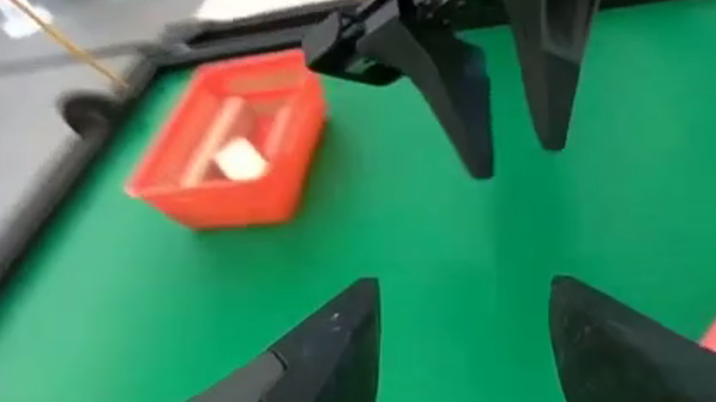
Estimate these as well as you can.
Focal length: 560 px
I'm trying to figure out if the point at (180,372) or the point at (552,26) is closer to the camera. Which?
point at (552,26)
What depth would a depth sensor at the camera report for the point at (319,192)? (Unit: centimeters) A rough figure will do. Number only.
42
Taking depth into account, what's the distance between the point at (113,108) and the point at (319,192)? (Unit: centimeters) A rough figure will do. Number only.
28
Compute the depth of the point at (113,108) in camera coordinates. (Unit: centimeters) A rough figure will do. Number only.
58
